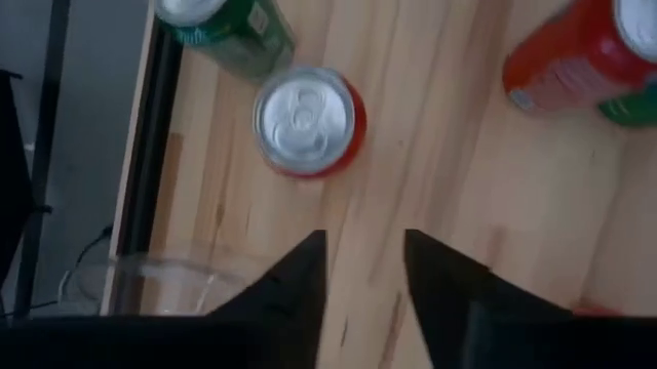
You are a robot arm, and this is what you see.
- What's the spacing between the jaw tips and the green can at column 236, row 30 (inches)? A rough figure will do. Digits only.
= 6
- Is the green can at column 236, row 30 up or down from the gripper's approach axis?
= up
